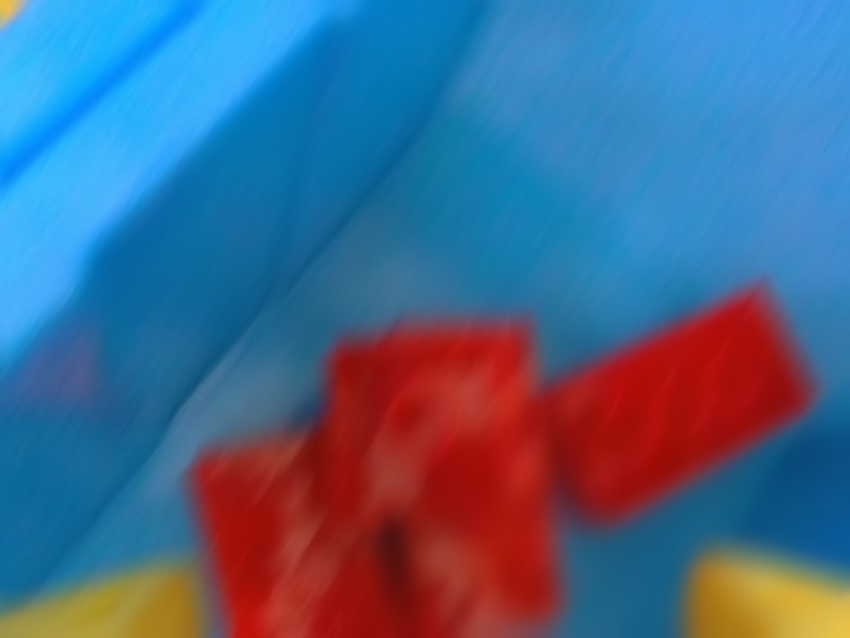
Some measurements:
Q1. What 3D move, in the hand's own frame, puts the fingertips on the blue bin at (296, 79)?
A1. left 16mm / up 57mm / forward 16mm

